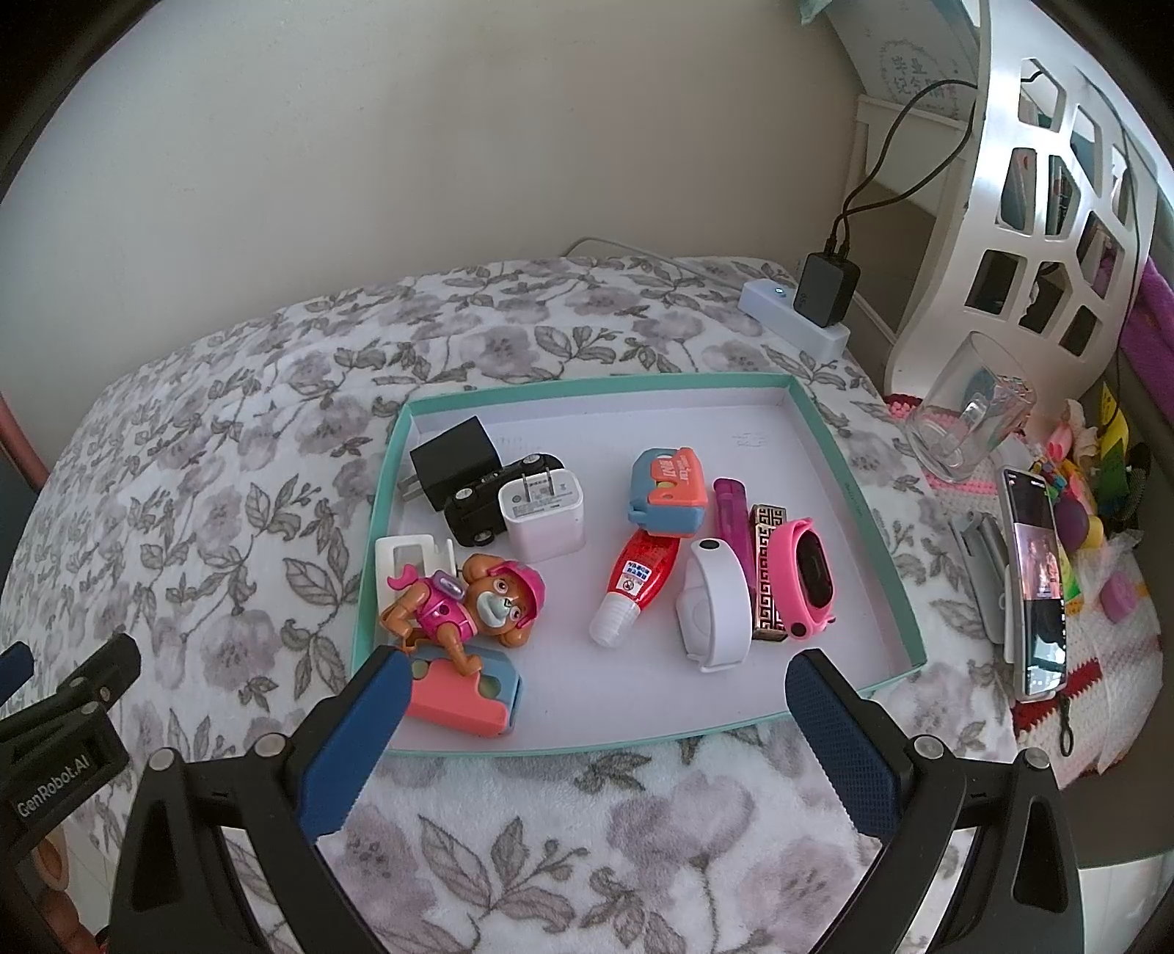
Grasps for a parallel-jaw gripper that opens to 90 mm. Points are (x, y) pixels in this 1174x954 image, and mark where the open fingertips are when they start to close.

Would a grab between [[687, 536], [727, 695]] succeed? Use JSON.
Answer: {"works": false, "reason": "blocked"}

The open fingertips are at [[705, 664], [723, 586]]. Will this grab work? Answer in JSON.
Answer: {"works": false, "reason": "too_narrow"}

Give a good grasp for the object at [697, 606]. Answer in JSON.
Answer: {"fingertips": [[658, 591], [763, 619]]}

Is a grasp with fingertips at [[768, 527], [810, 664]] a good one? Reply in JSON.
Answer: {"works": true}

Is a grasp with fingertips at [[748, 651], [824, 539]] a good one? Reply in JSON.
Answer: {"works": false, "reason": "blocked"}

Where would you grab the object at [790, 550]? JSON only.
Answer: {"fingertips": [[754, 526], [828, 661]]}

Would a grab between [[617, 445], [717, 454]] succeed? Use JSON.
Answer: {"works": false, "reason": "slips"}

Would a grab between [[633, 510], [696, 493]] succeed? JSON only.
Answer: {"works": false, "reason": "too_narrow"}

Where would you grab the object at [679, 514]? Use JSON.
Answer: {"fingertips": [[612, 491], [716, 500]]}

